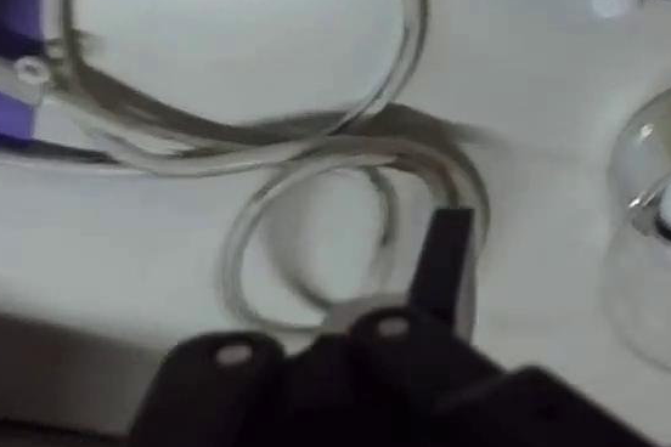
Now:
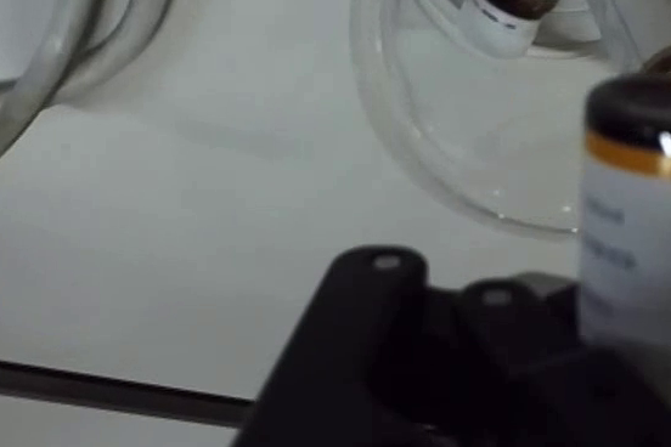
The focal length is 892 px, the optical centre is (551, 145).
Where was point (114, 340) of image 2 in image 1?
out of view
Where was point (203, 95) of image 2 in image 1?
[497, 299]
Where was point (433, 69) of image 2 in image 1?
[631, 272]
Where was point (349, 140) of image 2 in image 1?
[582, 317]
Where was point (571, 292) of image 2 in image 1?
on the gripper
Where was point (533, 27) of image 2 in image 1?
out of view
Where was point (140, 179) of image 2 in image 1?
hidden
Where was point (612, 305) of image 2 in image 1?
on the gripper
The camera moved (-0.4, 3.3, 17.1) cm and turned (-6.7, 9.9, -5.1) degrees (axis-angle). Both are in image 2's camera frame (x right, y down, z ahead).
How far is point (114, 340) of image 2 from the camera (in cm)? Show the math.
In image 1: out of view, so can't triangulate
Estimated depth ~ 31.9 cm
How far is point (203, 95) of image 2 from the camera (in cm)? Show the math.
In image 1: (497, 299)
Lens distortion: small
Without the rotation = (497, 299) rotated by (6.7, -9.9, 5.1) degrees = (332, 183)
Shift in x = 332 - 203 = 129 px
Pixels from centre = 332 - 551 = -219 px
Depth = (focal length * move right - pixels from centre * move ahead) / shift = (892 * (-0.4) - (-219) * 17.1) / 129 = (-356.8 - (-3744.9)) / 129 = 3388.1 / 129 = 26.3 cm
